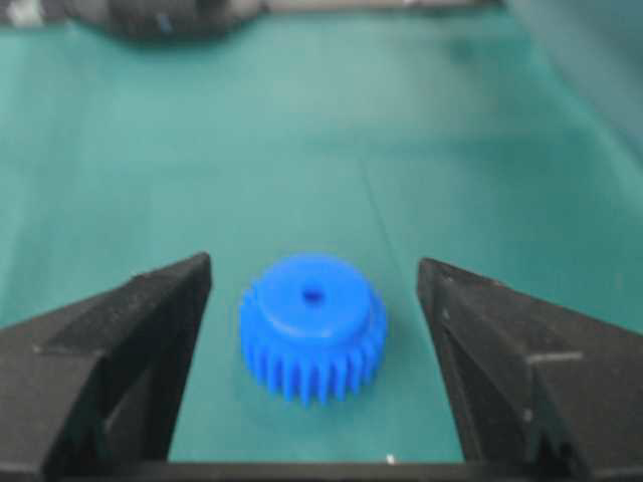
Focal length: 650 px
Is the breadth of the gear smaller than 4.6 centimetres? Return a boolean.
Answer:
false
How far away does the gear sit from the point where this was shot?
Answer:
around 32.6 centimetres
